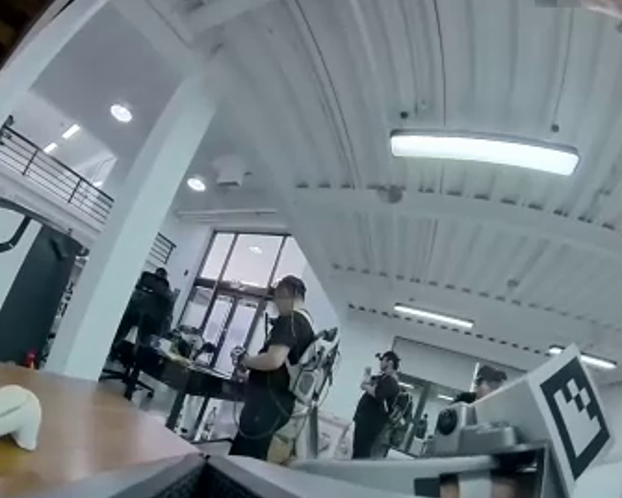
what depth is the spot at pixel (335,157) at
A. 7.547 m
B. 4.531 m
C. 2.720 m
C.
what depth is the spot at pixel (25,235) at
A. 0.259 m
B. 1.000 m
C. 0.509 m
B.
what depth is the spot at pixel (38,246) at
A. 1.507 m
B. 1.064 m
B.
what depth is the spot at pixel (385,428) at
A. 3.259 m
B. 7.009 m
A.
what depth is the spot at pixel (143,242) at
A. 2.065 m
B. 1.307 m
B.
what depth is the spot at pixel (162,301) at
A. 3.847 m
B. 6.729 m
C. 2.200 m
C.
